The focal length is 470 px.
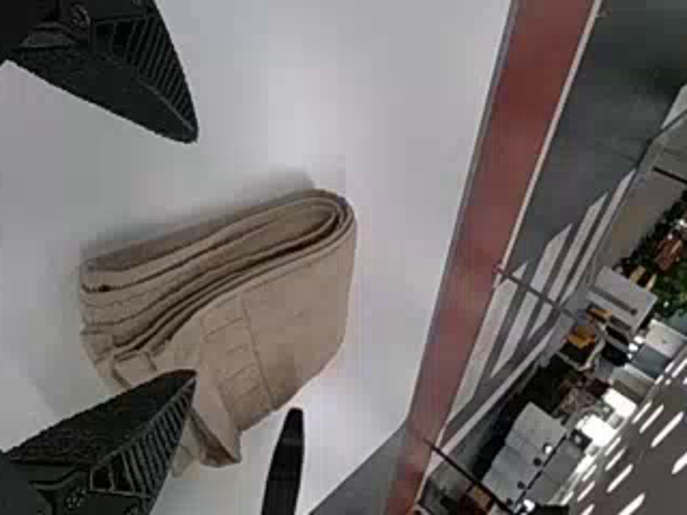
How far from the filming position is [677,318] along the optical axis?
8.317 metres

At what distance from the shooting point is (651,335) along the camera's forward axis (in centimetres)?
797.7

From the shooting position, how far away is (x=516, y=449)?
778.8cm

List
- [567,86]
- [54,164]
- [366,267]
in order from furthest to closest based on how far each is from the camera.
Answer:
[567,86]
[366,267]
[54,164]

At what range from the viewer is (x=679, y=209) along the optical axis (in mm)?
9232

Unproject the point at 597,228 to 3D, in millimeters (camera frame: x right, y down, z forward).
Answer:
(3156, -360, 5519)

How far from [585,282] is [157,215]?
7.582 meters

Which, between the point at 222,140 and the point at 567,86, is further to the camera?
the point at 567,86

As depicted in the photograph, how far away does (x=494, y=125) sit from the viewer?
2329 mm

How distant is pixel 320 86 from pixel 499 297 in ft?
12.501

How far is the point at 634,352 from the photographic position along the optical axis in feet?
26.054

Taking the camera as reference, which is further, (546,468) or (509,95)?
(546,468)

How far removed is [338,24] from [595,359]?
911.6 centimetres

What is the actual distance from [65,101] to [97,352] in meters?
0.151

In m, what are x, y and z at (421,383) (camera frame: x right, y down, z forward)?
(0.634, 1.011, 3.707)

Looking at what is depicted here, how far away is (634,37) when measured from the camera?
3085mm

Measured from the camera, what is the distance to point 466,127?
48.8 cm

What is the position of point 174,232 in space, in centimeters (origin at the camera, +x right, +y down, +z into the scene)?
(-10.5, -1.6, 30.1)

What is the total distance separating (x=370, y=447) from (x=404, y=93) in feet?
2.145

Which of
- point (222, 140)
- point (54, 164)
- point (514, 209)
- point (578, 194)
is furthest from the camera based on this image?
point (578, 194)

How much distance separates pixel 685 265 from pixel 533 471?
5.111 meters

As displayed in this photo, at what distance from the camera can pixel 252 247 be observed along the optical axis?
34.0 cm

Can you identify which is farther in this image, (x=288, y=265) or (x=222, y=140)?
(x=288, y=265)
